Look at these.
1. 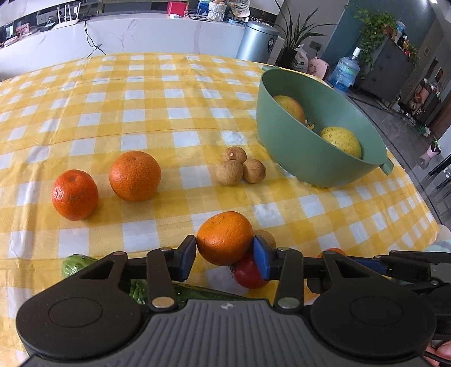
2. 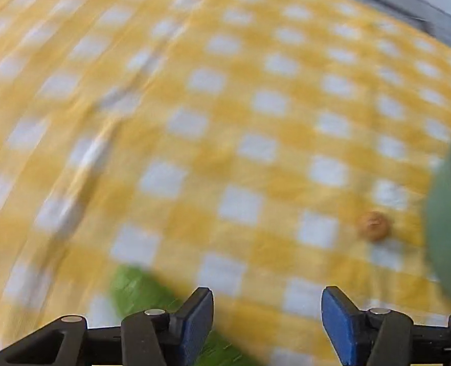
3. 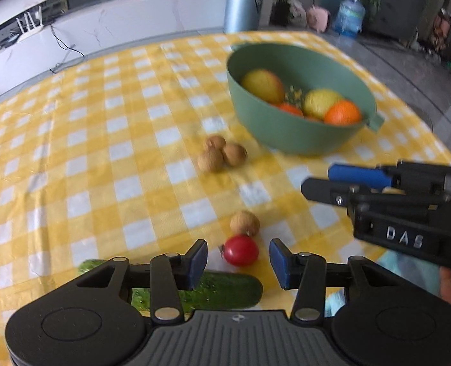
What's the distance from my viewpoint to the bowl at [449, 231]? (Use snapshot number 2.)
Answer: Roughly 24.1 centimeters.
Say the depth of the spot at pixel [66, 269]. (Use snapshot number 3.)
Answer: Estimated at 19.0 centimeters.
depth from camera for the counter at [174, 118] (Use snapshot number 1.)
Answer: Approximately 27.2 centimeters.
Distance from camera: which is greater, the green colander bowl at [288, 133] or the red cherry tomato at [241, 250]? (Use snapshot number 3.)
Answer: My answer is the green colander bowl.
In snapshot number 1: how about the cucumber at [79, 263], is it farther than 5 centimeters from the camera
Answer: Yes
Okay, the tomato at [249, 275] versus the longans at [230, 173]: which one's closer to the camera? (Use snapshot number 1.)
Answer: The tomato is nearer.
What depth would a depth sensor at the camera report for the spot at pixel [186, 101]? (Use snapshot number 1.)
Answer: About 30.4 centimeters from the camera.
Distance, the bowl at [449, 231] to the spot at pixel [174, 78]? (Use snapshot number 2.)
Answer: About 26.5 centimeters apart.
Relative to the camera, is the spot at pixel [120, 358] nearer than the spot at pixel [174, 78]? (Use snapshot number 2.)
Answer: Yes
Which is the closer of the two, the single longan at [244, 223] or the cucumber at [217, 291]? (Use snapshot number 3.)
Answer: the cucumber
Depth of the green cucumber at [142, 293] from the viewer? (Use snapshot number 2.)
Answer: 21.2 centimeters or so.
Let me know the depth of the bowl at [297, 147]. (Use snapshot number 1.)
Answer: Its depth is about 20.6 centimeters.
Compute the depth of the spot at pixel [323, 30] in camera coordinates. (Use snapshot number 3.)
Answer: It's 174.8 centimeters away.
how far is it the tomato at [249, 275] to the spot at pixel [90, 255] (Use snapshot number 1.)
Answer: roughly 12.8 centimeters
